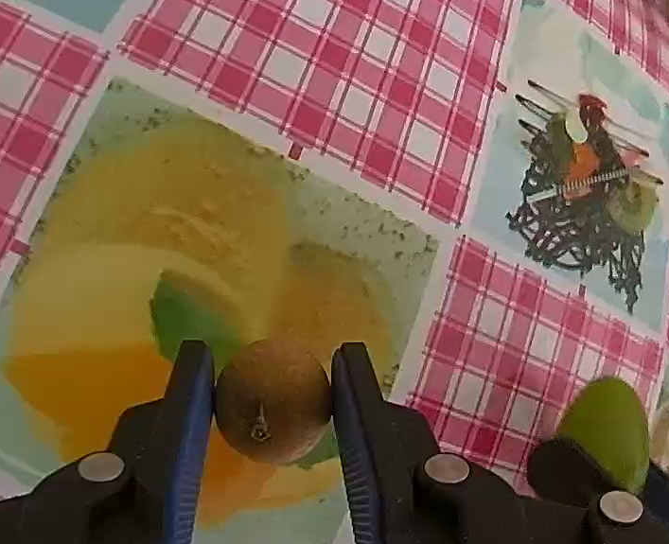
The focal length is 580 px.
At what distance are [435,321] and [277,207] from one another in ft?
0.203

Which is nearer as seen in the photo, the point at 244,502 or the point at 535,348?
the point at 244,502

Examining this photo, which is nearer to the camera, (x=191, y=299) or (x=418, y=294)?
(x=191, y=299)

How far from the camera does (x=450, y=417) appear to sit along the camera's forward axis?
0.597 ft

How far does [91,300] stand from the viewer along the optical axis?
143 mm

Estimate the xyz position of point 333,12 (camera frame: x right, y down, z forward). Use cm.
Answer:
(0.1, -8.6, 18.2)

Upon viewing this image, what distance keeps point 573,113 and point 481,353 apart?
109mm

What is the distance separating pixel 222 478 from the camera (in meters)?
0.151

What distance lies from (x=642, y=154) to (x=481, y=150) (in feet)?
0.325

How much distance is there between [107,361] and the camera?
0.143 metres

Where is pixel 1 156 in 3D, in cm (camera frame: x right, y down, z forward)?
(-8.9, -3.0, 13.6)

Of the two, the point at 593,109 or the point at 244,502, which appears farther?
the point at 593,109

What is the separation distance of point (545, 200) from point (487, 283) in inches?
1.73

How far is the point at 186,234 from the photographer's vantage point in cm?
15.5

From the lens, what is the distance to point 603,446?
163mm

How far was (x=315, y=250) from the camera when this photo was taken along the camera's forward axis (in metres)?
0.169

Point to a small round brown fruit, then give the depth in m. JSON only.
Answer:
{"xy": [272, 412], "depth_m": 0.116}

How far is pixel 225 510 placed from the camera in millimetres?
150
